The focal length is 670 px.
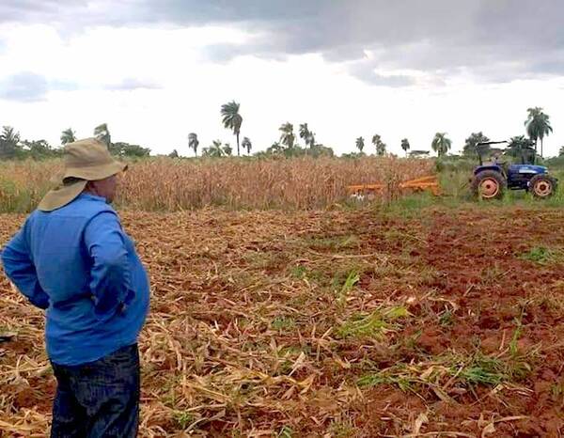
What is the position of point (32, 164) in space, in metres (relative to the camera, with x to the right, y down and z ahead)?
(-6.95, -1.51, 18.59)

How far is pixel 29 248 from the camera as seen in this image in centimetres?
281

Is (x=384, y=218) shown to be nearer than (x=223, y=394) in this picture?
No

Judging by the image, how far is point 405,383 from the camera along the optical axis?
13.6 ft

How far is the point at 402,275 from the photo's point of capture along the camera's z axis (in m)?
7.27

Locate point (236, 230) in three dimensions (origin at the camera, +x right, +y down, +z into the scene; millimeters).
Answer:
(-768, 198, 11250)

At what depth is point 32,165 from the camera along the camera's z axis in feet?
60.3

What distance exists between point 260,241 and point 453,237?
2933 mm

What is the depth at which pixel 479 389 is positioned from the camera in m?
4.10

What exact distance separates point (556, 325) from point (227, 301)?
2877 mm

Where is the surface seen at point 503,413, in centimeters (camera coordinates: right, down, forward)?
(125, 109, 376)

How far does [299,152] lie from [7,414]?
18.6m

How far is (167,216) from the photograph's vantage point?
13.9m

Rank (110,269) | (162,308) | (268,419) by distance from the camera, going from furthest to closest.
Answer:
(162,308) > (268,419) > (110,269)

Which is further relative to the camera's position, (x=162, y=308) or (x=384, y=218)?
(x=384, y=218)

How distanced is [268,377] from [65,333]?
6.21ft

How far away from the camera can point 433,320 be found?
550cm

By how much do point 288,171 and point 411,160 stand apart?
474 cm

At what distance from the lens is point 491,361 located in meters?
4.34

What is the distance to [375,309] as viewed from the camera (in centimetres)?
582

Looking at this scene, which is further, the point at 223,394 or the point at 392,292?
the point at 392,292

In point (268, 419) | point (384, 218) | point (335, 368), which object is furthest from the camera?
point (384, 218)

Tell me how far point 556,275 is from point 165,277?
4217 mm
